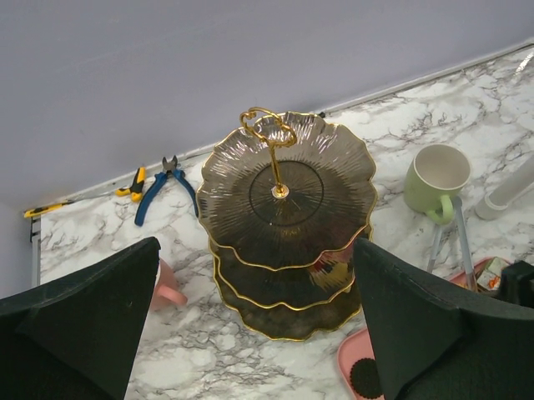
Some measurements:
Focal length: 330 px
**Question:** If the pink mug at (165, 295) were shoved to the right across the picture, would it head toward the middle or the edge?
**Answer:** the middle

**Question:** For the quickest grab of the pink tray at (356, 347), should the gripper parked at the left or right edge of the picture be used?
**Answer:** right

